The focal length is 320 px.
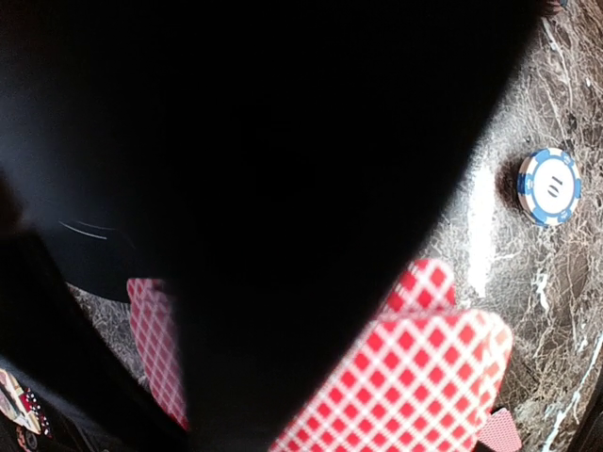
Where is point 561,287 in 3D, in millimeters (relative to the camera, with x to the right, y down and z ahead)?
(169, 38, 153)

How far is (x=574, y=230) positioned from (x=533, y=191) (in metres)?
0.058

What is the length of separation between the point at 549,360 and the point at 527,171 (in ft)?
0.456

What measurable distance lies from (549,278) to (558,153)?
0.079m

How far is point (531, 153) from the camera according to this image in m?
0.144

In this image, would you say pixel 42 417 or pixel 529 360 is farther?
pixel 42 417

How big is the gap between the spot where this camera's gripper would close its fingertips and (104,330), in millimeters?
193

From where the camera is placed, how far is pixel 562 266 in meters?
0.151

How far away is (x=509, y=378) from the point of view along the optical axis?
16.9 cm

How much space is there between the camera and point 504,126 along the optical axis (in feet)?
0.474

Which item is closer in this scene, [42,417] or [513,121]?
[513,121]

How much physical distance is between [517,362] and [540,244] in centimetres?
8.1

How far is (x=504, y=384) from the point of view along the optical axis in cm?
17.1

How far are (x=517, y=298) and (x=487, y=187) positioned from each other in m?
0.072

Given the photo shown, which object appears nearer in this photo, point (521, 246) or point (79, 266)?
point (521, 246)

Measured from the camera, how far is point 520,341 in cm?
16.4

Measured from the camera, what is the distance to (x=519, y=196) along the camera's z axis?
13.9 centimetres

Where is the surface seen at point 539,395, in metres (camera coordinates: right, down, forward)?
(0.182, 0.125, 0.167)

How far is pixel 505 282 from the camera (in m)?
0.159

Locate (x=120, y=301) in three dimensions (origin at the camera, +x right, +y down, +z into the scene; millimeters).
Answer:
(-122, 53, 202)

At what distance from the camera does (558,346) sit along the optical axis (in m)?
0.159

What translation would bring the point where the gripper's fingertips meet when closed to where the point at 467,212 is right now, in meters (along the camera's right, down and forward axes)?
(0.091, -0.062, 0.064)

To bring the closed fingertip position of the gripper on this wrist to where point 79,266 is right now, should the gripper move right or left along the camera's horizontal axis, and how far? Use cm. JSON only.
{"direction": "left", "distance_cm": 16.0}

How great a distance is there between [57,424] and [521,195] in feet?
1.479

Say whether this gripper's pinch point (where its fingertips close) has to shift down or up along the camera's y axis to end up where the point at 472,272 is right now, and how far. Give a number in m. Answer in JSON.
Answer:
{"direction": "up", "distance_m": 0.028}

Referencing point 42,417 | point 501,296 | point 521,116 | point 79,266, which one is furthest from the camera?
point 42,417

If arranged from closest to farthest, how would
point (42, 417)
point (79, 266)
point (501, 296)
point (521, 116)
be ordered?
point (521, 116) → point (501, 296) → point (79, 266) → point (42, 417)
